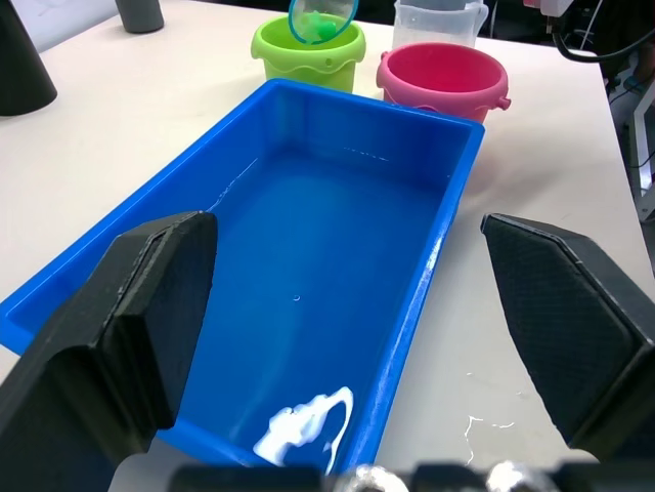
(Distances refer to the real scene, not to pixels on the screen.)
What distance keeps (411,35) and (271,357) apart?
0.382 meters

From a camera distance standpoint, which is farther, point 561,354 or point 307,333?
point 307,333

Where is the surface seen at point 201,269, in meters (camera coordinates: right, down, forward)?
(-0.026, 0.005, 0.085)

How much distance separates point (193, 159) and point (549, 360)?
0.269 m

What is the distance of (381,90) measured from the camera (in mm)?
480

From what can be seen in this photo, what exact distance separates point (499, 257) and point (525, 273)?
0.043 feet

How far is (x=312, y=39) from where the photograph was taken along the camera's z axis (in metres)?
0.408

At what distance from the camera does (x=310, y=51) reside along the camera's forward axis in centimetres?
37.7

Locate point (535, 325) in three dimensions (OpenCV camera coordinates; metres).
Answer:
(0.041, 0.016, 0.077)

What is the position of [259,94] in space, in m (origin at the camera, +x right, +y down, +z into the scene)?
(-0.057, -0.131, 0.350)

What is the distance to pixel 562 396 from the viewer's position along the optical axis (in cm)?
7.0

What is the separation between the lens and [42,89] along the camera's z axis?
18.98 inches

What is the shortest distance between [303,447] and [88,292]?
0.578ft

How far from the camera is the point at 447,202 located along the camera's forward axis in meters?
0.255

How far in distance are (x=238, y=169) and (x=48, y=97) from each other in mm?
327

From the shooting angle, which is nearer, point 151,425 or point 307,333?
point 151,425

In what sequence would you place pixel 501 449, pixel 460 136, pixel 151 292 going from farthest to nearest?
pixel 460 136
pixel 501 449
pixel 151 292

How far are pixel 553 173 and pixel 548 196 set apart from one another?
37 millimetres

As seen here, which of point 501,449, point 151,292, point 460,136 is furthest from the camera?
point 460,136

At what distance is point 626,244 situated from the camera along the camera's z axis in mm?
318

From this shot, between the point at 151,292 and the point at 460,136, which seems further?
the point at 460,136

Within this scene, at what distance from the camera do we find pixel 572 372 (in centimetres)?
6.7

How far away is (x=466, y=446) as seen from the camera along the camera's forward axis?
0.687 ft
